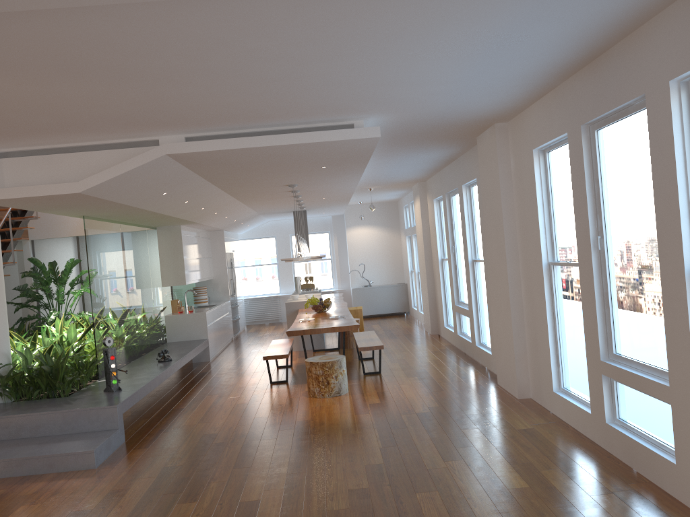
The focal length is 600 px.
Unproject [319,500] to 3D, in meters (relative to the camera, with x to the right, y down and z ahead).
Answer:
(-0.17, 1.56, 3.85)

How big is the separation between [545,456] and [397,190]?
7.98 metres

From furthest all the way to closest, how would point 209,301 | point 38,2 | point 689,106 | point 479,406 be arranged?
1. point 209,301
2. point 479,406
3. point 689,106
4. point 38,2

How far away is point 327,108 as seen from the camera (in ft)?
15.2

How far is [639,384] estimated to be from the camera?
3747mm

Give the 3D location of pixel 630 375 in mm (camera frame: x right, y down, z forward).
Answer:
(1838, 757, 3849)

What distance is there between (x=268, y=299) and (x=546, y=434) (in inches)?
424

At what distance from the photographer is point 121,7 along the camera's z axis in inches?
100

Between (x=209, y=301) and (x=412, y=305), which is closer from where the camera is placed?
(x=209, y=301)

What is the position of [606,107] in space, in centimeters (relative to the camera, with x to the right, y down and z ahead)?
(168, -97, 384)

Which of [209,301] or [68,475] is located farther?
[209,301]

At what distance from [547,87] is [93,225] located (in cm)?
527

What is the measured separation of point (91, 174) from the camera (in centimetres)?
508

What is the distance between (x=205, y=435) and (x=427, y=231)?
6082 mm

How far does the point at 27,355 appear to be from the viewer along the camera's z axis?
628 centimetres

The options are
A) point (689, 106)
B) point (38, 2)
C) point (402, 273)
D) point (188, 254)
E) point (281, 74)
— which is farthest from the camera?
point (402, 273)

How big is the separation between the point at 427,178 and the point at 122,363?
5595 millimetres

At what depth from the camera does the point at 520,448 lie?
14.7 feet

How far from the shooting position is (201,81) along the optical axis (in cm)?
368

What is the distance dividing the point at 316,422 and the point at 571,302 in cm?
256

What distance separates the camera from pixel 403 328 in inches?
459

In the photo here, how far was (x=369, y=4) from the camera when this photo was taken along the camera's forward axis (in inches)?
108

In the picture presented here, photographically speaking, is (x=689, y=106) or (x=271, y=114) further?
(x=271, y=114)
